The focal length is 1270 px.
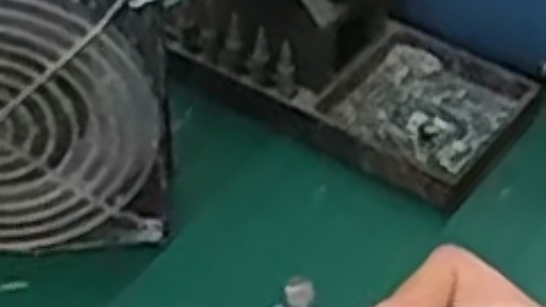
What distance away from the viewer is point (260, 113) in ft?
1.71

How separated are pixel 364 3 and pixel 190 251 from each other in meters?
0.12

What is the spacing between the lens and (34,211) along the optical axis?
1.505 ft

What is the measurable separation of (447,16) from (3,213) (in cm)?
20.9

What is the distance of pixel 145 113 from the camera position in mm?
434

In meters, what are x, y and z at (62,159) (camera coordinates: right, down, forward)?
(-0.073, 0.002, 0.444)

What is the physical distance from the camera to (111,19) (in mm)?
406

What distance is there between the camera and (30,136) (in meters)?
0.44

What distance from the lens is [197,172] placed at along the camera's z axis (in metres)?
0.49

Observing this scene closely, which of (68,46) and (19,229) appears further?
(19,229)

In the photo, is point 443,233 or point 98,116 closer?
point 98,116

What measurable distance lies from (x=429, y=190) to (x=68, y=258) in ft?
0.46

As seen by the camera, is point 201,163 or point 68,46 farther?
point 201,163

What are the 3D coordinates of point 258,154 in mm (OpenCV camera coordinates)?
(-6, 0, 507)

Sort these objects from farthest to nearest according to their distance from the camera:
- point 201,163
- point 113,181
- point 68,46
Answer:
point 201,163 → point 113,181 → point 68,46

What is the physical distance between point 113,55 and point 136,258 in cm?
9.0

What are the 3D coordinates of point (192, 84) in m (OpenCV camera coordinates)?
(-0.033, -0.029, 0.535)

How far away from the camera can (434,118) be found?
0.52 metres

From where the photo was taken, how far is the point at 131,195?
0.46 m

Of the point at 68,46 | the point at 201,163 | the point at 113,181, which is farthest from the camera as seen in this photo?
the point at 201,163

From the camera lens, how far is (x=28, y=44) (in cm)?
41.0

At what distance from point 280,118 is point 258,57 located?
0.086 feet

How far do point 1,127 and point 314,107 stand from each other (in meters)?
0.14
